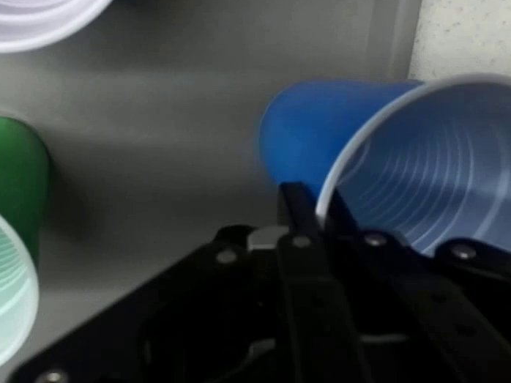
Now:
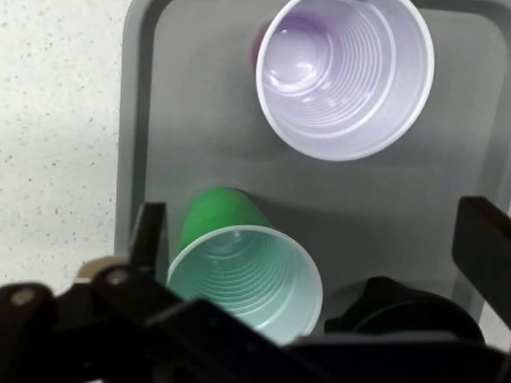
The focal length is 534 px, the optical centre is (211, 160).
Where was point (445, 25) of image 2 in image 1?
out of view
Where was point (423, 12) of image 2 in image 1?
out of view
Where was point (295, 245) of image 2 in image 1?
out of view
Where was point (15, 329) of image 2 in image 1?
on the gripper
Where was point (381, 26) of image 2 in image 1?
out of view
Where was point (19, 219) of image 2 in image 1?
out of view
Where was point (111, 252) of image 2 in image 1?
out of view
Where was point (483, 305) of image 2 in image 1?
hidden
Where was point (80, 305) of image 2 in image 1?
on the gripper
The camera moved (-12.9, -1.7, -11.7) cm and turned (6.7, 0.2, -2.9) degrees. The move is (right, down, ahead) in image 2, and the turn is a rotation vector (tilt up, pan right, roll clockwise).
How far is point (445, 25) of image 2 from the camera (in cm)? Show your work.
In image 1: out of view, so can't triangulate
Estimated depth ≈ 39.0 cm
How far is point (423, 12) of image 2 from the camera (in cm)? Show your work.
In image 1: out of view, so can't triangulate
Estimated depth ≈ 38.6 cm
